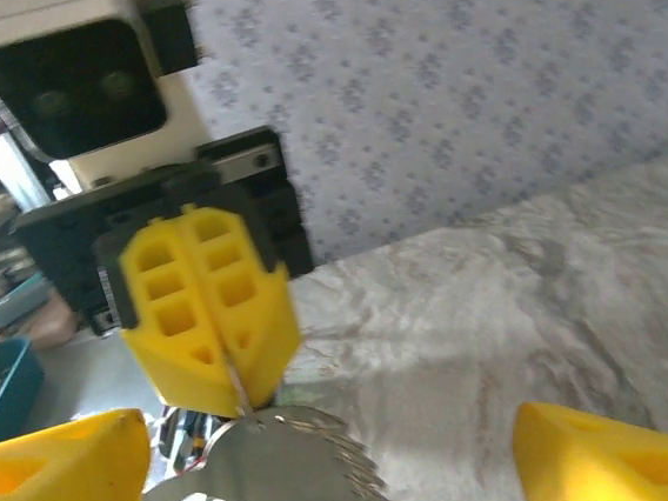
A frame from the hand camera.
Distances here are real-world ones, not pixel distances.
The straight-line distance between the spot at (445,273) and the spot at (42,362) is 64.2 cm.
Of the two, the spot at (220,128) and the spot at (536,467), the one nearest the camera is the spot at (536,467).
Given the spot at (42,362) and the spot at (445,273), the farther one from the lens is the spot at (42,362).
